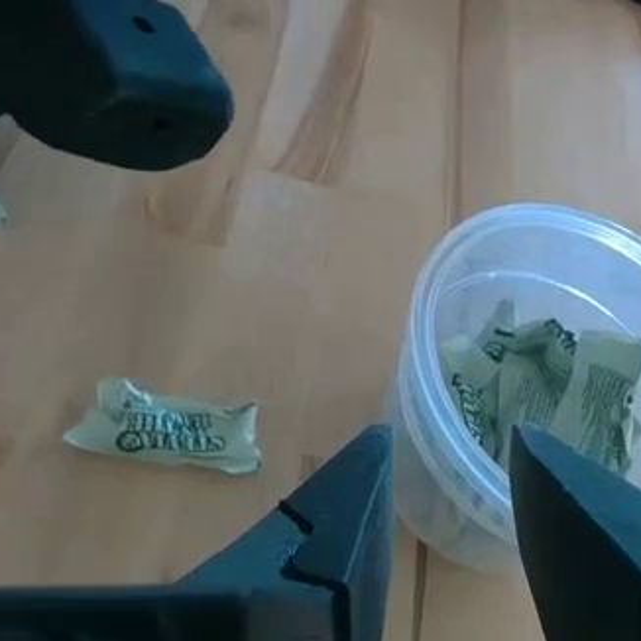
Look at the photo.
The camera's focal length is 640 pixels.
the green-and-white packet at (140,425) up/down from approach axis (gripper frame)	0.036 m down
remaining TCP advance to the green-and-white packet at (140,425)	0.084 m
